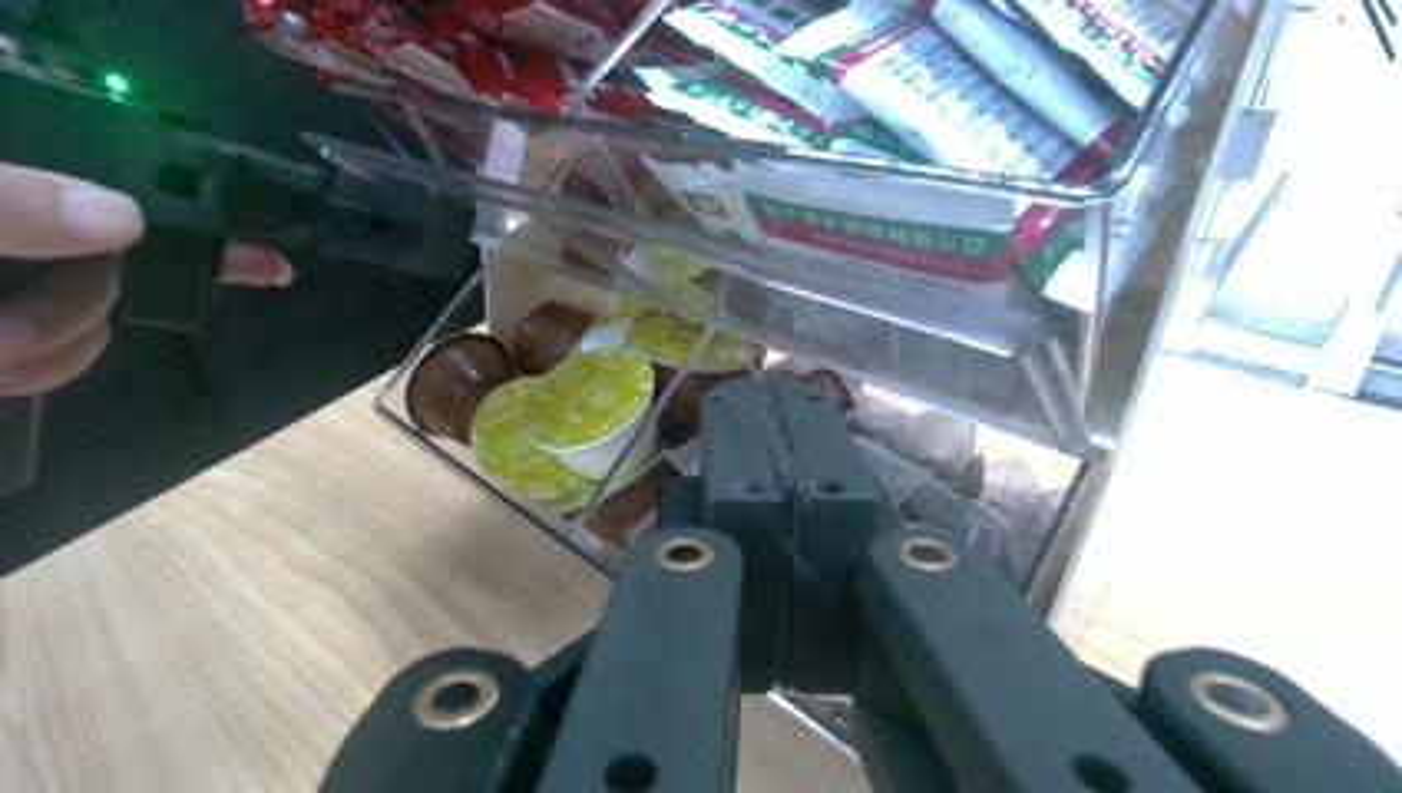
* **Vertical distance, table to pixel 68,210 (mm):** 200
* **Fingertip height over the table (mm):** 174
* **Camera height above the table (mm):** 246
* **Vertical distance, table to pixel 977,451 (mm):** 78
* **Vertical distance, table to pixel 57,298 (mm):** 176
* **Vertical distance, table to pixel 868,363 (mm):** 133
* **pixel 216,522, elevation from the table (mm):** 0
